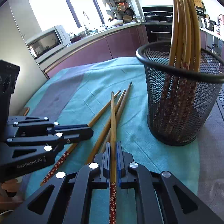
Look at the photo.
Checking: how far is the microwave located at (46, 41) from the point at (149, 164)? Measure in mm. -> 991 millimetres
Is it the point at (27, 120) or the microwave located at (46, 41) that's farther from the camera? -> The microwave located at (46, 41)
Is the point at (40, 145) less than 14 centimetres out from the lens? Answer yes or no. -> Yes
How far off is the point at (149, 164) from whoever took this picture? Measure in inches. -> 4.1 inches
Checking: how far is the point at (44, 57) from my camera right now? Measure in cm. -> 64.0 centimetres
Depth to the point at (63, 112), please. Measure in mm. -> 213 millimetres
